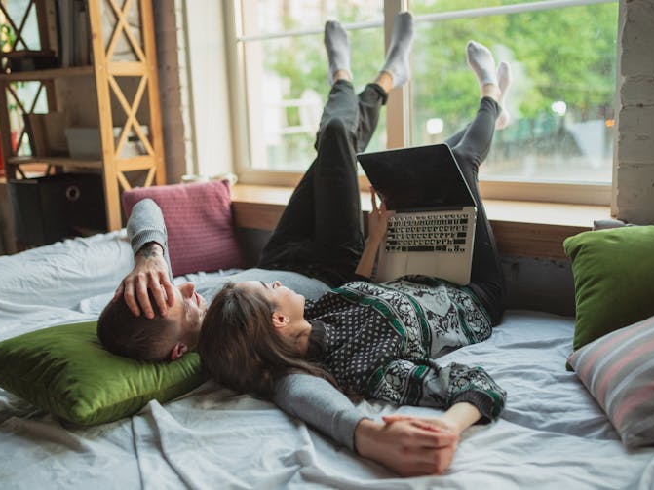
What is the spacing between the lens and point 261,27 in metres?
3.15

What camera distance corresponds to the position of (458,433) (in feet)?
4.26

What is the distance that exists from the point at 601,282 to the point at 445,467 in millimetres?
686

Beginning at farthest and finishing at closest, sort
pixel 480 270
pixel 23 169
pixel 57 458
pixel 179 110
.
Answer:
pixel 23 169 > pixel 179 110 > pixel 480 270 > pixel 57 458

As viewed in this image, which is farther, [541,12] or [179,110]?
[179,110]

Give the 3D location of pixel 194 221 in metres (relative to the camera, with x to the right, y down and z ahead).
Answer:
(-0.50, -0.09, 2.66)

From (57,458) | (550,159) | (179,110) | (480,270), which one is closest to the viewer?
(57,458)

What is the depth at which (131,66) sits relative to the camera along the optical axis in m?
2.92

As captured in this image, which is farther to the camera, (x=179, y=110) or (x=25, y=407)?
(x=179, y=110)

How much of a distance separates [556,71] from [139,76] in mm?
1712

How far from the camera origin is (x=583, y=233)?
1.80m

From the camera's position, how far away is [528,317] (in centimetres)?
207

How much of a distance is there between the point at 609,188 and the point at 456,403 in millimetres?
1245

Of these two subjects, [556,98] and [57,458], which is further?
[556,98]

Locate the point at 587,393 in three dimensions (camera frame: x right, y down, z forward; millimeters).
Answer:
(551, 314, 1491)

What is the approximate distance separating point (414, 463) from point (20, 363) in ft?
2.80

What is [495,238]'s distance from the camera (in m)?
2.20

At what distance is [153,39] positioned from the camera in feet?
9.86

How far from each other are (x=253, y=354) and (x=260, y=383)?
0.22ft

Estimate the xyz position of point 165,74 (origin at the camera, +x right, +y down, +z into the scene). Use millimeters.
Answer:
(-692, -730, 3049)

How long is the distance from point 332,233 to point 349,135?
0.32 metres

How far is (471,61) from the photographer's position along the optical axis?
236 centimetres

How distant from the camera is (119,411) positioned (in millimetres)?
1441
